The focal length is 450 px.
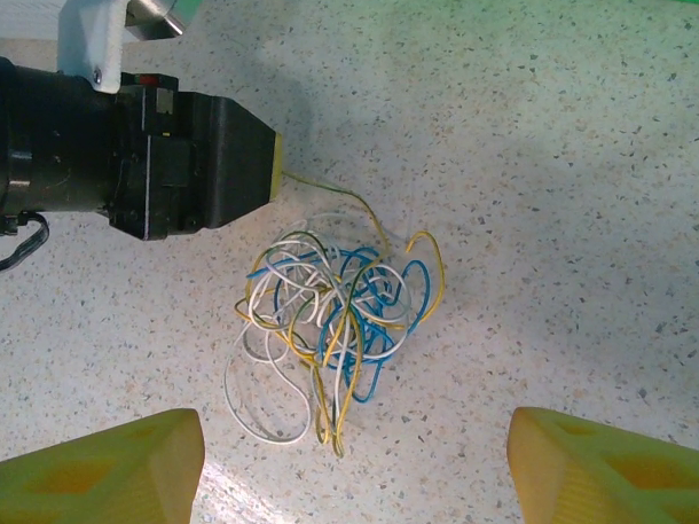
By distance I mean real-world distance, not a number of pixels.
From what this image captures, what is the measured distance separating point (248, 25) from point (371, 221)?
19.4cm

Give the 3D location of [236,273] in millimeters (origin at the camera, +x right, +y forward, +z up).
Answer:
(-71, 283, -7)

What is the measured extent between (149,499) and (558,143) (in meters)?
0.250

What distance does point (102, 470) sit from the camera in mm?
71

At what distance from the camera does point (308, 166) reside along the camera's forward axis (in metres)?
0.289

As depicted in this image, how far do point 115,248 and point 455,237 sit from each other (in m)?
0.237

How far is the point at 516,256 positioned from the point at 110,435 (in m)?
0.207

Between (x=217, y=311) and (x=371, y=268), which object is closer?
(x=371, y=268)

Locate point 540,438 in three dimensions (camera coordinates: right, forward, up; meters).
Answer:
(0.034, 0.079, -0.031)

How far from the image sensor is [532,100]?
256mm

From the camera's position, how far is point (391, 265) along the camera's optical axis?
25.4cm

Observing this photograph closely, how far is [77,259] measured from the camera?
1.072 feet

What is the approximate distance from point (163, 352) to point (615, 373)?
0.255m

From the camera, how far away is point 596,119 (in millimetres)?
243

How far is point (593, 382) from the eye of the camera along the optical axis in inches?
8.27

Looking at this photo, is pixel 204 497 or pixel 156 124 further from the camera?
pixel 204 497

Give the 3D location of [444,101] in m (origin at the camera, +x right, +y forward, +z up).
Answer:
(0.057, 0.273, 0.098)

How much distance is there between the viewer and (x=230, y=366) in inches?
10.52

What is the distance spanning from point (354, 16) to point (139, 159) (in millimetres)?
207

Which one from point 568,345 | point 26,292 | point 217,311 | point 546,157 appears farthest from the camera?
point 26,292

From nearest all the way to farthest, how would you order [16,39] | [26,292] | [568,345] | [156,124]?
1. [156,124]
2. [568,345]
3. [26,292]
4. [16,39]

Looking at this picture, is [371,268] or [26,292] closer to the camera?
[371,268]

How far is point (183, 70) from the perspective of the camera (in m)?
0.347
